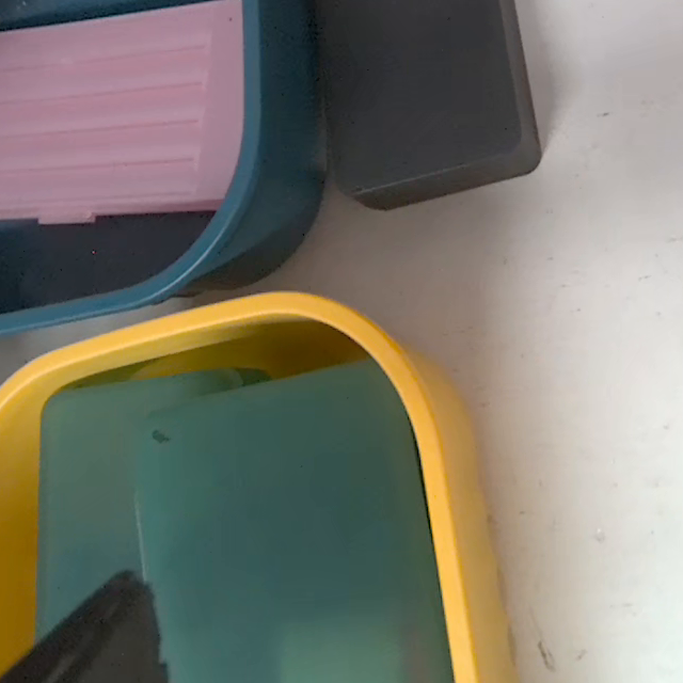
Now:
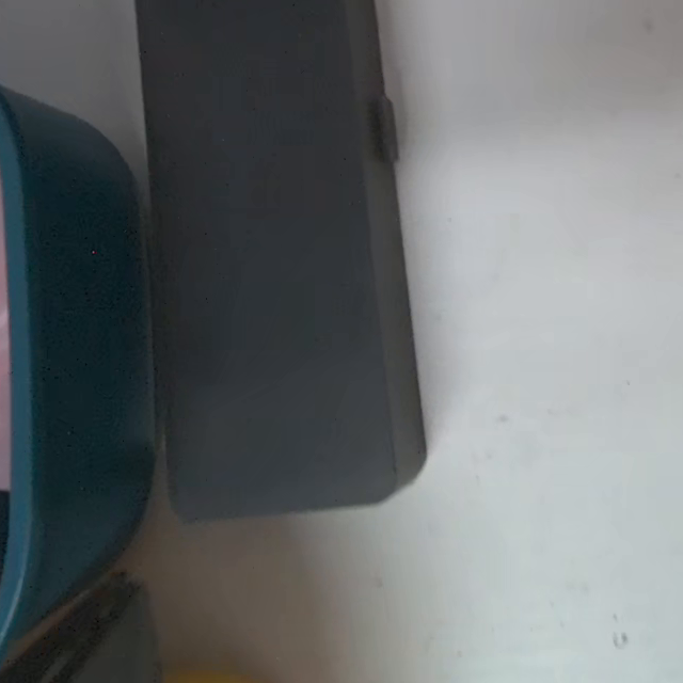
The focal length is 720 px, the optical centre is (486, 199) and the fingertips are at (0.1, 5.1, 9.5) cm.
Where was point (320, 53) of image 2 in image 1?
out of view
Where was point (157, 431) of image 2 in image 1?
[320, 163]
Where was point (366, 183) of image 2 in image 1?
out of view
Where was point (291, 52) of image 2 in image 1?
out of view
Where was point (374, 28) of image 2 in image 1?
out of view
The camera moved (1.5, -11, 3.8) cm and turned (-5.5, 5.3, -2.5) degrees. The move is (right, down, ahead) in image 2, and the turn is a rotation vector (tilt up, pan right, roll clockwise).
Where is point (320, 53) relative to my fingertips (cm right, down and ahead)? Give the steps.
Match in image 1: out of view, so can't triangulate
Depth by eye ≈ 20.6 cm
Right of the camera ≈ -4.7 cm
Down from the camera ≈ -3.9 cm
From the fingertips = (right, down, depth) - fingertips = (-4.7, -3.9, 20.6) - (0.1, 5.1, 9.5) = (-4.8, -9.0, 11.1) cm
Between the fingers? no
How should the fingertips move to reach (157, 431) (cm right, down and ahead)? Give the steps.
Match in image 1: (320, 163)
Lens distortion: small
Corrected for the turn = (320, 163) rotated by (5.5, -5.3, 2.5) degrees = (249, 82)
Parallax in y = 82 - 431 = -349 px
Pixels from centre = 82 - 199 = -117 px
Depth = (focal length * move down - pixels from centre * move ahead) / parallax = (720 * (-11) - (-117) * 3.8) / (-349) = (-7920 - (-444.6)) / (-349) = -7475.4 / (-349) = 21.4 cm
Right of the camera ≈ -9.8 cm
Down from the camera ≈ 6.5 cm
From the fingertips = (right, down, depth) - fingertips = (-9.8, 6.5, 21.4) - (0.1, 5.1, 9.5) = (-9.9, 1.4, 11.9) cm
Between the fingers? no
